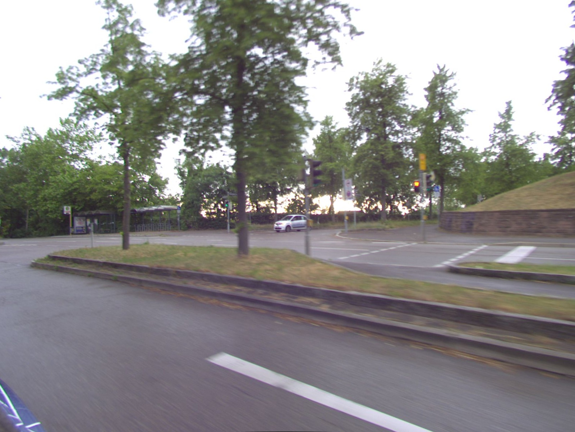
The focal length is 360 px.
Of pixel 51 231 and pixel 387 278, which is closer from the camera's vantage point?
pixel 387 278

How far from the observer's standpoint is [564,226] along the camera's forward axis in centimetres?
1562

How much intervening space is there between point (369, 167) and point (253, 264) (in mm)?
19336

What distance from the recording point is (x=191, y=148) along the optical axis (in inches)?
358

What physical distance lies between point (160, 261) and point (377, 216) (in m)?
40.6

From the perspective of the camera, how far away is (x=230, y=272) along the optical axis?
8406mm

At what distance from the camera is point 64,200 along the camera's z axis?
4433 centimetres

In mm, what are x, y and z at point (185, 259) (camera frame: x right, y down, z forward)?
(-3184, 1334, 11254)

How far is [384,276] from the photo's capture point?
7.95 meters

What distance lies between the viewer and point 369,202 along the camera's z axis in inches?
2198

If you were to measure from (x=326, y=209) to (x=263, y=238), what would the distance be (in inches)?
1077

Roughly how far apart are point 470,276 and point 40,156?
5327 cm

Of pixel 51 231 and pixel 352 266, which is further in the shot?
pixel 51 231

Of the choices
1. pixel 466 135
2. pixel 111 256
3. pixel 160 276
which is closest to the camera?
pixel 160 276

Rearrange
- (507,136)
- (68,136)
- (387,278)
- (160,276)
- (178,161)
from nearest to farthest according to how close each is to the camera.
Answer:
1. (387,278)
2. (160,276)
3. (178,161)
4. (507,136)
5. (68,136)

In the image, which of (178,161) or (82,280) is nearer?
(178,161)

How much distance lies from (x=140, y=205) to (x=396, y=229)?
104ft

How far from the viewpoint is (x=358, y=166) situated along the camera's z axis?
30512mm

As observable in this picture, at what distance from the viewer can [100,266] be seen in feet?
35.1

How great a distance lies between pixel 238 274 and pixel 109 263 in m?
5.66

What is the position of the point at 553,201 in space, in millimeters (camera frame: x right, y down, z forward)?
(13023, -684, 17500)

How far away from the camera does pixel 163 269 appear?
924 cm

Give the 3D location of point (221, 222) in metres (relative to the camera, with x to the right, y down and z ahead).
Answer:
(-7.48, 0.67, 40.36)
